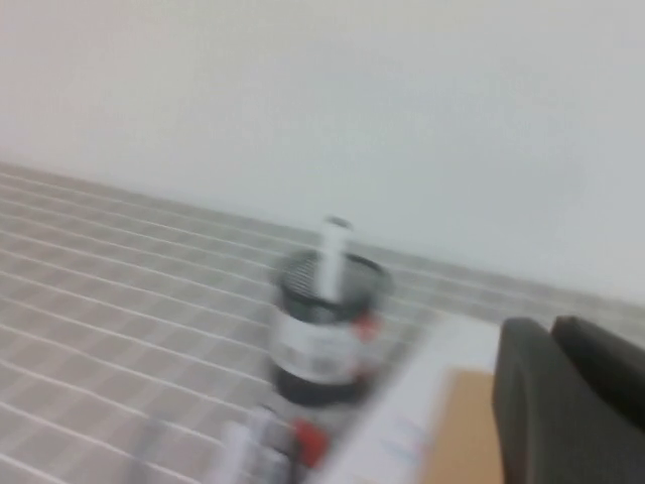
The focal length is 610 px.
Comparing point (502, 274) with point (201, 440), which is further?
point (502, 274)

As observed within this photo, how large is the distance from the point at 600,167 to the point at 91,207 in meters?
0.613

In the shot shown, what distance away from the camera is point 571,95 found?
567 millimetres

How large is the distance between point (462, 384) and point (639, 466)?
353mm

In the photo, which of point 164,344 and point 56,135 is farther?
point 56,135

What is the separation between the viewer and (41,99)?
839mm

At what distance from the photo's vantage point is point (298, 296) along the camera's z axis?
426 millimetres

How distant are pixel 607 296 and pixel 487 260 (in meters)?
0.124

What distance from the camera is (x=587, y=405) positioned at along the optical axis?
7.3cm

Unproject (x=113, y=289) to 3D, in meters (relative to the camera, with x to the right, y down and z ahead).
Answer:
(-0.202, 0.041, 0.614)

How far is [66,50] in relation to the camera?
2.595 ft

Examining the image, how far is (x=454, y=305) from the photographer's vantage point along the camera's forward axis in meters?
0.604

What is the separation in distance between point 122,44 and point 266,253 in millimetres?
318

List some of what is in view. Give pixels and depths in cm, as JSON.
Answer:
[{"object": "holder", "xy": [326, 328], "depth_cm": 42.8}, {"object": "pen", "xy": [332, 256], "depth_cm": 46.2}]

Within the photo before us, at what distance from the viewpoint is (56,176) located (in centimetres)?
91.9

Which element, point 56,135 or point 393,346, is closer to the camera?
point 393,346

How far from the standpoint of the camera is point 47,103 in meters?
0.838

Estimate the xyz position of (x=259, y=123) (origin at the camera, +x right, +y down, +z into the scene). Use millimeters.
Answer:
(-64, -148, 716)
